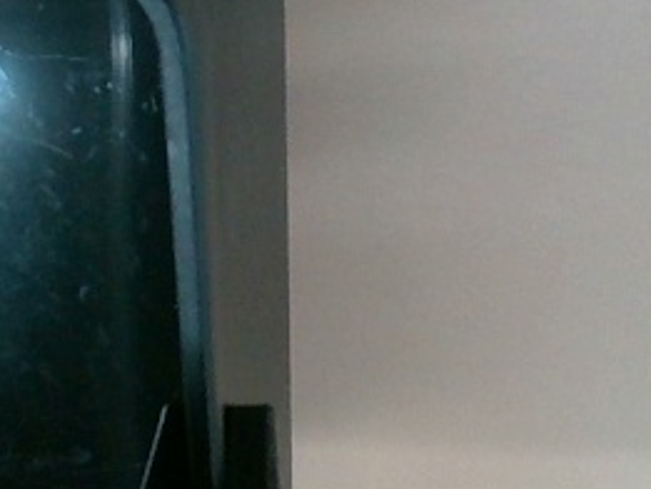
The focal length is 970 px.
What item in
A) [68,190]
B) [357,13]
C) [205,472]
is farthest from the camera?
[357,13]

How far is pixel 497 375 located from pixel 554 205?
0.077 m

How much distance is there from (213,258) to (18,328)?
0.119 m

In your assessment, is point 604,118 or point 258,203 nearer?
point 258,203

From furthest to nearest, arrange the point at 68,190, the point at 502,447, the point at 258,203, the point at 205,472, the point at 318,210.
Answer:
the point at 502,447, the point at 318,210, the point at 68,190, the point at 258,203, the point at 205,472

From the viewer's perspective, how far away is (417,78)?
32.0 cm

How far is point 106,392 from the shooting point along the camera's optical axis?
244mm

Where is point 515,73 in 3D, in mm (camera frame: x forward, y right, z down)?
(316, 62, -57)

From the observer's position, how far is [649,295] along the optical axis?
0.359 meters

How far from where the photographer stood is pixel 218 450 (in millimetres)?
145

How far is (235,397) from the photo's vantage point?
0.527ft

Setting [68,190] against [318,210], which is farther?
[318,210]

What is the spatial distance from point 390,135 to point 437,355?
95mm

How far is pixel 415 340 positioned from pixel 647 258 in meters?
0.090

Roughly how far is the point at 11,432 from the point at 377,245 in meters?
0.152

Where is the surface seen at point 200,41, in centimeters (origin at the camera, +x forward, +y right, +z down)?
(12.8, -1.7, -2.8)

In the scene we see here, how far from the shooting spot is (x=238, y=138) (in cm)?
15.9

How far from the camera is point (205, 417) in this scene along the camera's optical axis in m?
0.143

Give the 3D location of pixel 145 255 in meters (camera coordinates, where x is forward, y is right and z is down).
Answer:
(0.227, -0.042, 0.002)

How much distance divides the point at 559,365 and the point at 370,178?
0.107 metres

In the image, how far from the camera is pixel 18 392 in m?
0.249

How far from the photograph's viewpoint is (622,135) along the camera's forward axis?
32.6cm
